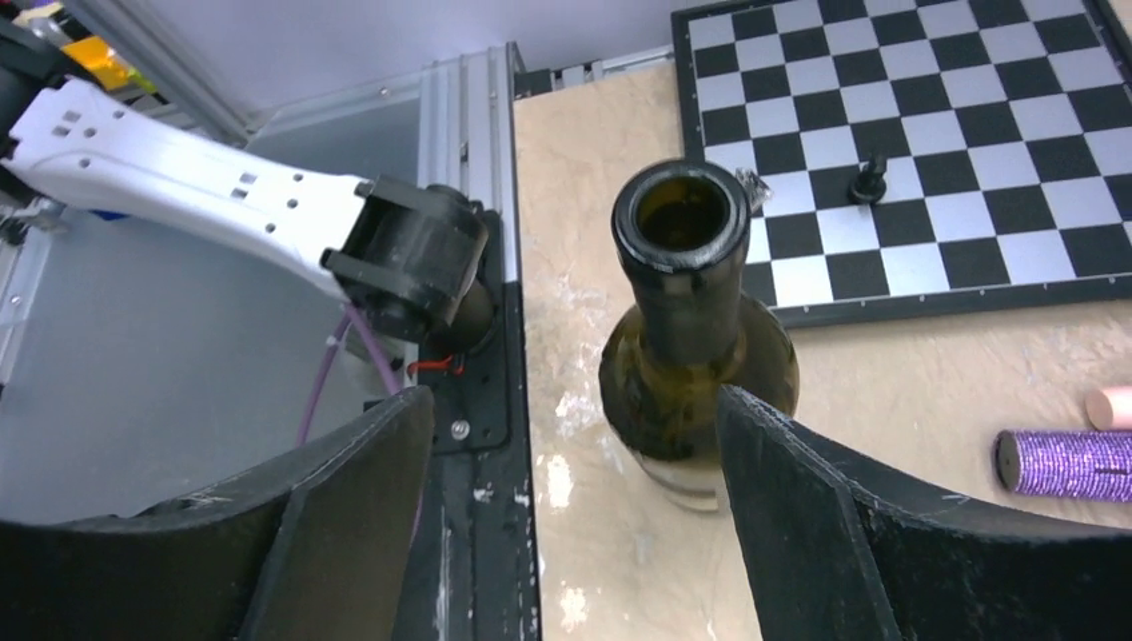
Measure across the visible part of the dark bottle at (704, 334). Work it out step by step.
Actual span ~ 6.3 cm
Opposite edges: (612, 334), (786, 334)
Span in the image = 786 - 612 = 174 px
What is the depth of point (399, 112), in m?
0.57
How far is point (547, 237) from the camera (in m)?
0.48
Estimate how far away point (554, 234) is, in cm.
47.7
